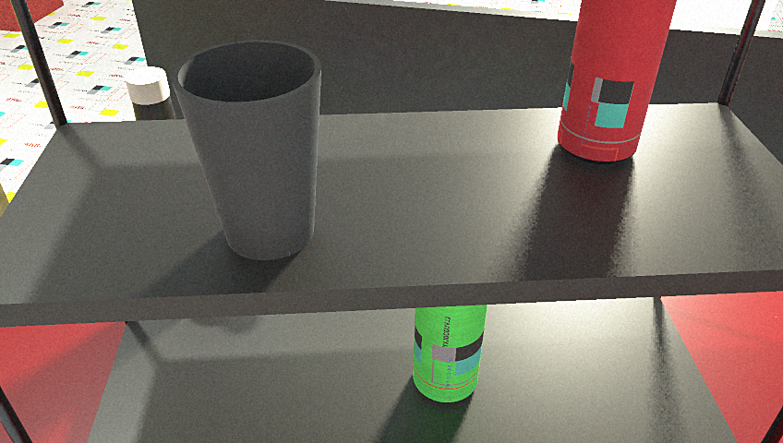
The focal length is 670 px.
camera to the cup at x=256, y=139 distance pls
A rough figure will do.
~308 millimeters
I'd like the distance from the camera to pixel x=201, y=0. A rough figure will do.
~915 millimeters
How far apart are the cup at x=256, y=139 and pixel x=635, y=437 in real space, point to point? A rough figure will do.
~378 millimeters
How far from pixel x=467, y=385 is pixel x=18, y=222? A rough figure will do.
~332 millimeters
